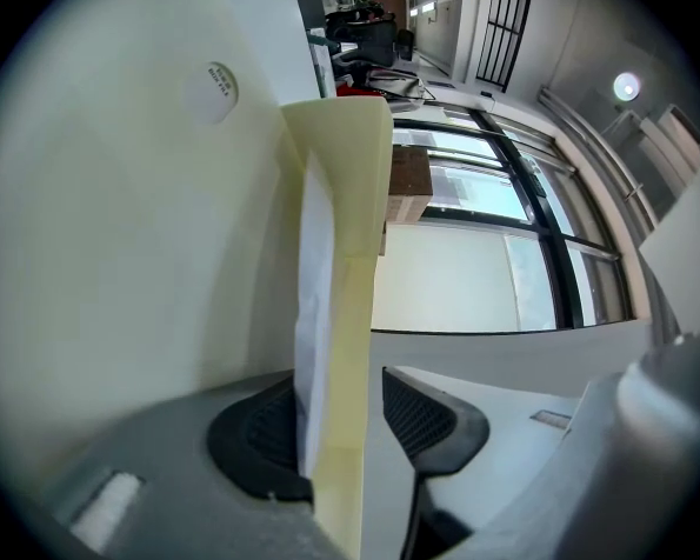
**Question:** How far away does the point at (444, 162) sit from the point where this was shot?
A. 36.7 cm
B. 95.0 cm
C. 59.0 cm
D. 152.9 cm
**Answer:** D

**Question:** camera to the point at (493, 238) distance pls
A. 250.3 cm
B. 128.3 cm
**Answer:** B

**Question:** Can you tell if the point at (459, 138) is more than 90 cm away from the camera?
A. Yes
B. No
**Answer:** A

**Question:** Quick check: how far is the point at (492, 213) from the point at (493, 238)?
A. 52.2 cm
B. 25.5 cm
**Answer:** B

